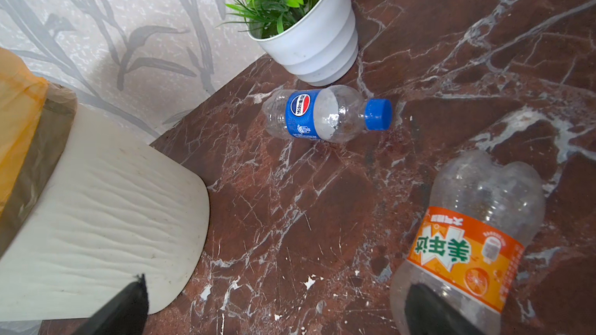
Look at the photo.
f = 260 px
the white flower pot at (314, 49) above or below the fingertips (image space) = above
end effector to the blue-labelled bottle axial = 207 millimeters
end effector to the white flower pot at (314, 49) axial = 261 millimeters
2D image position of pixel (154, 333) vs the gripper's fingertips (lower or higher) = lower
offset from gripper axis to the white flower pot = 53 millimeters to the right / 44 millimeters up
